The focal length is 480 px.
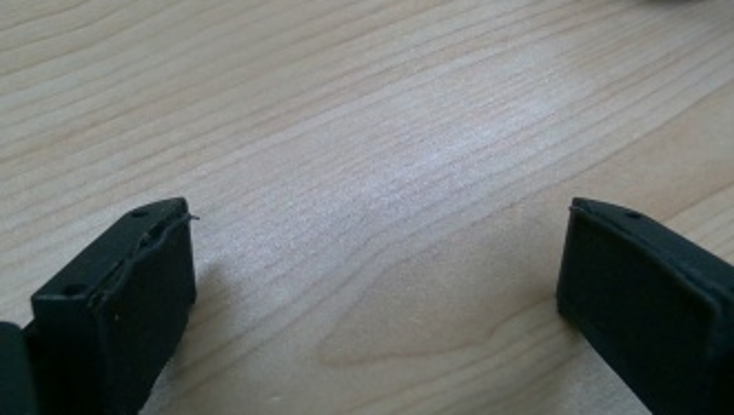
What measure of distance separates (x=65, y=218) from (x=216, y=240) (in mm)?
36

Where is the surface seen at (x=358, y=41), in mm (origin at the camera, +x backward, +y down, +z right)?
(-137, -48, -3)

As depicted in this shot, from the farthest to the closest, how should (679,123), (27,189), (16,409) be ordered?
(679,123) → (27,189) → (16,409)

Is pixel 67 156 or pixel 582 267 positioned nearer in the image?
pixel 582 267

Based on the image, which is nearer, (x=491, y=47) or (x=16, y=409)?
(x=16, y=409)

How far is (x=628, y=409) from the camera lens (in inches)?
3.87

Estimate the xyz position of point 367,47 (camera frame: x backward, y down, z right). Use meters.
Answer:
(-0.136, -0.046, 0.000)

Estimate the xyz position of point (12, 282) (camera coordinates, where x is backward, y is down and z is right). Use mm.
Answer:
(-99, 17, -78)

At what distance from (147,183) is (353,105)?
5.6 cm

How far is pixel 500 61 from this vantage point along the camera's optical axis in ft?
0.45

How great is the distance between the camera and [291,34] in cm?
13.7

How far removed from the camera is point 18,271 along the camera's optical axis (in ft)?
0.33

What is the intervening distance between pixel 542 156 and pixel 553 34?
0.04m

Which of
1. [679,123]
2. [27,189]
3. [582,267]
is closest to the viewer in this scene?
[582,267]

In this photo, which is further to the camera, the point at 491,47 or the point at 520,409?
the point at 491,47

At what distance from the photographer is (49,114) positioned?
0.12 metres

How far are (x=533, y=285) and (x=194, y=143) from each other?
0.09 m

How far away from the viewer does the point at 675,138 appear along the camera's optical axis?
0.13 metres

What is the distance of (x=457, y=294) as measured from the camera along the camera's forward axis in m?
0.11

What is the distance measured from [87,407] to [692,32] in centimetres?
17.5

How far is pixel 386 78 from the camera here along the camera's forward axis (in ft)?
0.43

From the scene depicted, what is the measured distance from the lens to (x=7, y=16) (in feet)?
0.44

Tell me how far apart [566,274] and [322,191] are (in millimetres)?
55
